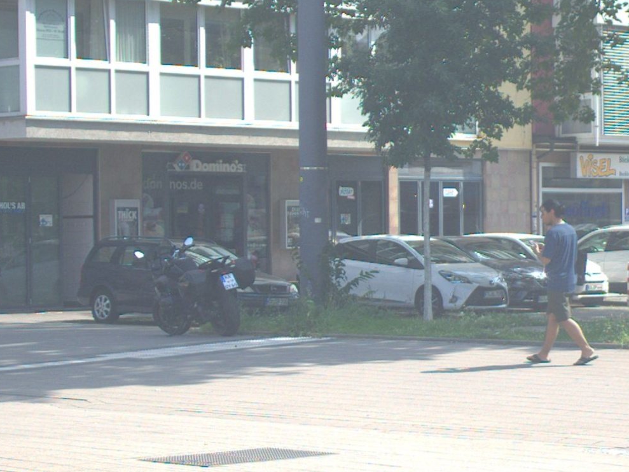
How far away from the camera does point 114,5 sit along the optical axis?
4077cm

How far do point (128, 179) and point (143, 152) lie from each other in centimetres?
64

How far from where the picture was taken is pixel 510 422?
16746mm

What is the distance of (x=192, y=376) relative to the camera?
21219 millimetres

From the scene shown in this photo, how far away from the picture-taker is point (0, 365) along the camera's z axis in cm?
2320

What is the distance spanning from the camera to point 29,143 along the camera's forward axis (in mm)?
40808

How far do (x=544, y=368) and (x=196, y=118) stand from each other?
21.1 m

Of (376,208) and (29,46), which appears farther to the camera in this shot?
(376,208)

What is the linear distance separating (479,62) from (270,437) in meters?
14.2

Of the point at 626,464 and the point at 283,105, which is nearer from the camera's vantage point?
the point at 626,464

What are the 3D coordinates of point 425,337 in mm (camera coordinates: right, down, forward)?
(1283, 1158, 25043)

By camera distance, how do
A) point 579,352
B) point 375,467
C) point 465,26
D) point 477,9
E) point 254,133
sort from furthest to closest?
point 254,133, point 477,9, point 465,26, point 579,352, point 375,467

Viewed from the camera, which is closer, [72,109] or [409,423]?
[409,423]

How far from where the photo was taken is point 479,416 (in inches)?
680

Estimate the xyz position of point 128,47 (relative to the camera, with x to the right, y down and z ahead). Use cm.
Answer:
(-342, -345, 4034)

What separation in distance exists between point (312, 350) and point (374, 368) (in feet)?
7.53

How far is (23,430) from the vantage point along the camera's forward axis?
15855 mm

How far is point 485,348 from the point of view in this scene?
23468mm

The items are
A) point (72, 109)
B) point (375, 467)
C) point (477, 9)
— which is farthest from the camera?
point (72, 109)

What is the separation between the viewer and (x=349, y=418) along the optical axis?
1748cm

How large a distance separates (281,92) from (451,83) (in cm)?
1486

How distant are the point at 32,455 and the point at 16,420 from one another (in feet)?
9.73

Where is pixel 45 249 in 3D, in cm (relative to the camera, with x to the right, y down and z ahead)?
(-501, 24, 4090)
